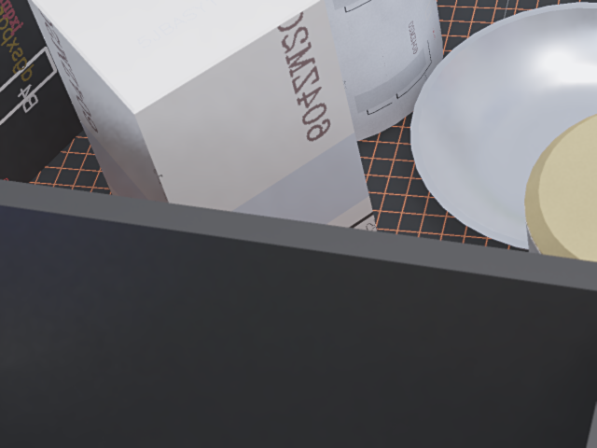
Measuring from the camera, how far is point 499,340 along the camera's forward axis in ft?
1.121

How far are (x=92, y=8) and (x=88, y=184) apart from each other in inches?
5.76

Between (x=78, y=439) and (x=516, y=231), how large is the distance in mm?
171

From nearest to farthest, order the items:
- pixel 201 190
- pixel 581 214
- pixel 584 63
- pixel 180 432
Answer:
pixel 581 214 → pixel 180 432 → pixel 201 190 → pixel 584 63

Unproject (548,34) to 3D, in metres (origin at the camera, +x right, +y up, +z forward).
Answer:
(0.094, 0.072, 0.574)

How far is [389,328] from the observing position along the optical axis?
35.2 centimetres

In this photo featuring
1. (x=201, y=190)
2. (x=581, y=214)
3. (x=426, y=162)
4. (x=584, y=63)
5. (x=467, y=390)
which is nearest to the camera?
(x=467, y=390)

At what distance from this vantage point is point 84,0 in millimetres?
460

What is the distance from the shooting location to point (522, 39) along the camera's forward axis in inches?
22.59

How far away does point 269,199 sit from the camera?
484mm

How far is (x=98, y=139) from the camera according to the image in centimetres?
50.5

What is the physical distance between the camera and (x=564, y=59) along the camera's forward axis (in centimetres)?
57.4

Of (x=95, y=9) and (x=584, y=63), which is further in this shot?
(x=584, y=63)

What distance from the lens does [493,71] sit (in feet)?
1.879

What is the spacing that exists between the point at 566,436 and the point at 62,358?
139mm

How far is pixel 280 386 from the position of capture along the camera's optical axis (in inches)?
15.38

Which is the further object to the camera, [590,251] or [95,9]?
[95,9]

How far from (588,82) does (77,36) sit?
212 mm

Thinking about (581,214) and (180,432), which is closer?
(581,214)

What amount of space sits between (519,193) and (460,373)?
0.198m

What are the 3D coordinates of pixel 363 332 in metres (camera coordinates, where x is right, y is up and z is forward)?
(0.015, -0.025, 0.357)

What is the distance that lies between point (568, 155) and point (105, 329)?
0.425 ft

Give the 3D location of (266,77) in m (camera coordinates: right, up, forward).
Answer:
(-0.009, 0.043, 0.449)
